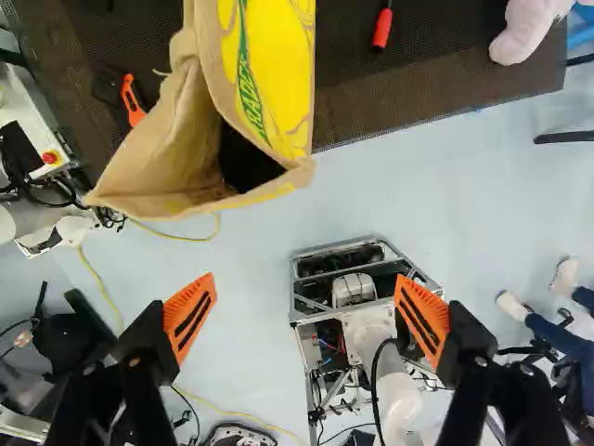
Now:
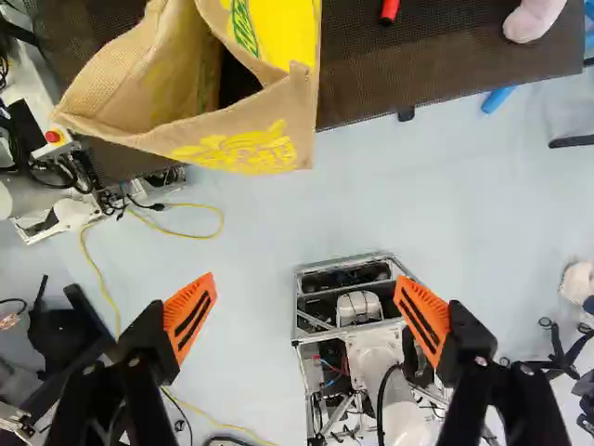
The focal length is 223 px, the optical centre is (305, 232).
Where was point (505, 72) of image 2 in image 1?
[490, 93]
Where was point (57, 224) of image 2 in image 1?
[60, 242]
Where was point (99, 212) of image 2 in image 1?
[100, 225]
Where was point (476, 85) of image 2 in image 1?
[463, 104]
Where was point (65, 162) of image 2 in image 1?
[62, 178]
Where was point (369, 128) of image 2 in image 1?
hidden
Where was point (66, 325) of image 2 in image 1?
[69, 329]
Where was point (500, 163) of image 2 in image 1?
[487, 159]
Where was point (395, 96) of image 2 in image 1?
[388, 118]
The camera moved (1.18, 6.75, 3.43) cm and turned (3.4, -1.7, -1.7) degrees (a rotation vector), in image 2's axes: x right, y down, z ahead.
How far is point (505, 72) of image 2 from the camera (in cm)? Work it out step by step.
Same point in image 1: (490, 93)
Lens distortion: too large to triangulate
Estimated depth ≈ 44.5 cm
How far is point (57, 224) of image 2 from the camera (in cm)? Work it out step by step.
Same point in image 1: (60, 242)
Lens distortion: too large to triangulate
Estimated depth ≈ 62.4 cm
